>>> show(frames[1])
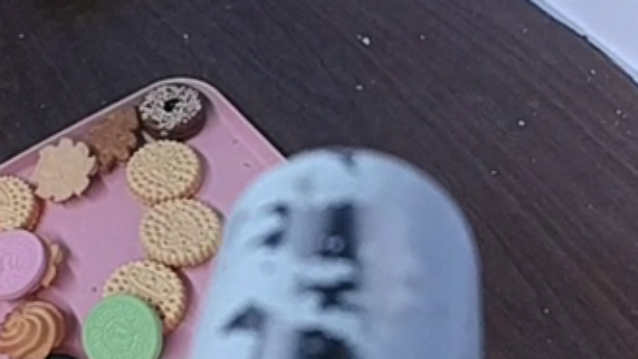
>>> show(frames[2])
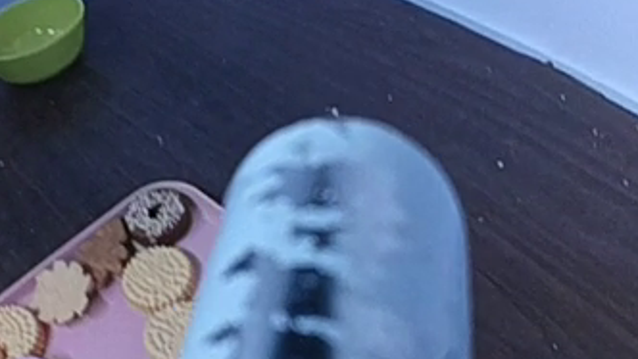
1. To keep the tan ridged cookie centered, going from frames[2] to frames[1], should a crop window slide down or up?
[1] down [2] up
2
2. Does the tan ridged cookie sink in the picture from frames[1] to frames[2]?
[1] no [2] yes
2
